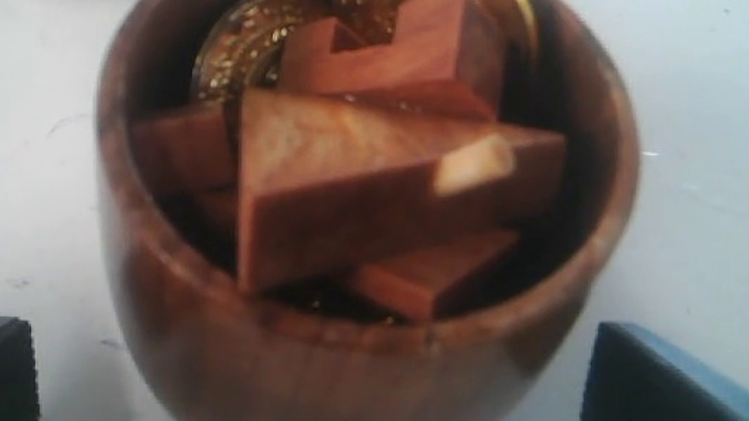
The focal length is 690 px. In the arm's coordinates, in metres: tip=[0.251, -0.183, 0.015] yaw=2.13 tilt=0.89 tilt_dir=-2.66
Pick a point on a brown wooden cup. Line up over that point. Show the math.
Brown wooden cup: at (361, 332)
Where the gripper would land: (312, 357)
Error right in the picture ≈ -0.002 m
Error up in the picture ≈ -0.012 m, after correcting for the viewing angle (in raw pixels, the point is above the landing spot)
Picture right, in the arm's axes = (cos(yaw), sin(yaw)) = (cos(2.13), sin(2.13)) = (-0.531, 0.848)
Picture up, in the arm's axes = (-sin(yaw), cos(yaw)) = (-0.848, -0.531)
Move = error right × picture right + error up × picture up = -0.002 × (-0.531, 0.848) + (-0.012) × (-0.848, -0.531) = (0.011, 0.005) m
Target = tip + move = (0.251, -0.183) + (0.011, 0.005) = (0.262, -0.178) m
Distance to move = √(0.011² + 0.005²) = 0.012 m
Lined up before the move (within 0.02 m)? 0.012 < 0.02, so yes
